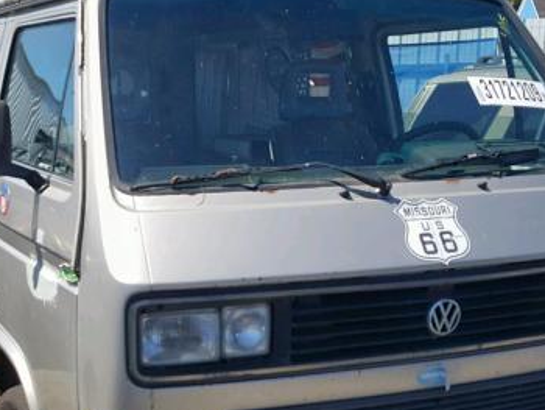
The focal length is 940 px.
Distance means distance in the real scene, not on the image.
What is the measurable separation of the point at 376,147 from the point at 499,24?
895 mm

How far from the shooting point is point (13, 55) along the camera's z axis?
3940mm

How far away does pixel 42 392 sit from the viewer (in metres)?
3.18

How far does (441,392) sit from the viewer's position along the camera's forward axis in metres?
3.04

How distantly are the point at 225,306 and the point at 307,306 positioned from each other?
265 mm

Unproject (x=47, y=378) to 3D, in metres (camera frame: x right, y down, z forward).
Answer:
(-0.77, 0.59, 3.12)

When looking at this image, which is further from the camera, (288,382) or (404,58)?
(404,58)

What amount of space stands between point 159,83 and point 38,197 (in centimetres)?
59

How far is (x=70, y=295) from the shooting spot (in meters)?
2.90

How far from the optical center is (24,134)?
378cm

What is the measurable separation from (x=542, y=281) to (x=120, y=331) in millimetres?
1455

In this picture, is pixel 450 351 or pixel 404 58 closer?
pixel 450 351

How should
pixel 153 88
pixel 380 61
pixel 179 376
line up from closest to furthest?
pixel 179 376 < pixel 153 88 < pixel 380 61

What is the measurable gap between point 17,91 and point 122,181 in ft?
3.97

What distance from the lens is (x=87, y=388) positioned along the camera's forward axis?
278 cm

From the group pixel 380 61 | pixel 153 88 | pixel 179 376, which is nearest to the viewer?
pixel 179 376

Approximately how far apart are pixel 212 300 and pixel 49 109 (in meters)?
1.27

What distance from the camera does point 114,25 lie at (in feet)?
10.4

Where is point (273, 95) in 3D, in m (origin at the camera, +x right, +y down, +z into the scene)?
(0.00, -0.39, 3.41)

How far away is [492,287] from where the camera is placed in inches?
122

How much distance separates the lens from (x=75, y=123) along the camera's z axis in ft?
10.3

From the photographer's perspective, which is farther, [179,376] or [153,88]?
[153,88]

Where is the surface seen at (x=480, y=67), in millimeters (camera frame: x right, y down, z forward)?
(841, -553, 3878)
